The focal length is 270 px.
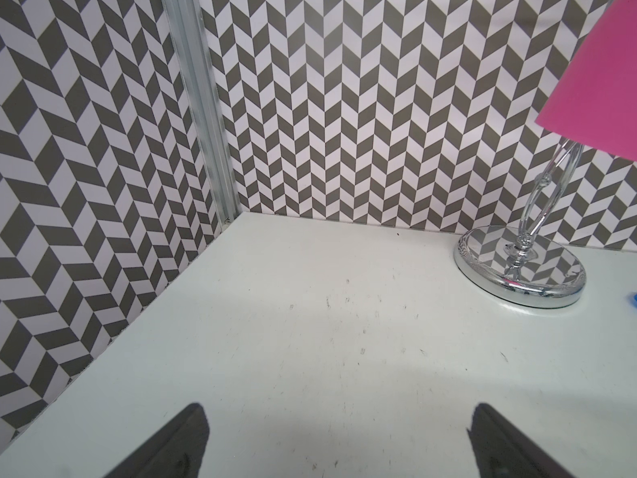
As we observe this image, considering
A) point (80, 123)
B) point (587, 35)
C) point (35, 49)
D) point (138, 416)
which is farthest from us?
point (587, 35)

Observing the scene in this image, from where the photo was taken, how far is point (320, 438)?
0.195 metres

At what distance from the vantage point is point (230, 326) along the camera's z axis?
0.932 ft

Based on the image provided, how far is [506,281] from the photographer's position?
0.307 metres

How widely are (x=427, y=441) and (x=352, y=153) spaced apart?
0.357 m

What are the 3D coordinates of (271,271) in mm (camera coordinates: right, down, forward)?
(-60, 42, 359)

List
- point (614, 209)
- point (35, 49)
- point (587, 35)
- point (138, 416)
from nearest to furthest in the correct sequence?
point (138, 416), point (35, 49), point (587, 35), point (614, 209)

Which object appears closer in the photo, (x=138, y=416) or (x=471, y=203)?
(x=138, y=416)

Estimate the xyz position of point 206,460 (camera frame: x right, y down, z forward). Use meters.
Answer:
(-0.080, 0.147, 0.186)

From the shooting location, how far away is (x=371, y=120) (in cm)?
40.3

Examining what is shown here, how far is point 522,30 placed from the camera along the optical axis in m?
0.324

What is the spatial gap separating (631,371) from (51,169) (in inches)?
21.98

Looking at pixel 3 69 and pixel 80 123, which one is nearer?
pixel 3 69

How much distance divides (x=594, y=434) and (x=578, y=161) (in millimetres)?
247

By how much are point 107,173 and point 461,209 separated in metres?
0.477

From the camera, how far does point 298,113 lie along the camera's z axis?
0.423m

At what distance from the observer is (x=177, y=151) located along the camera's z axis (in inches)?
16.28

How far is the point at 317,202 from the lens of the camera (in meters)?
0.481

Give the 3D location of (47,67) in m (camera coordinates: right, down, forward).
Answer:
(-0.239, -0.140, 0.259)

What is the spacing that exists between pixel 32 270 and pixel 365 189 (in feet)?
1.320

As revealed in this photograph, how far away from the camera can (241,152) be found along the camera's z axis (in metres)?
0.475

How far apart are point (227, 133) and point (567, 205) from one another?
533 mm
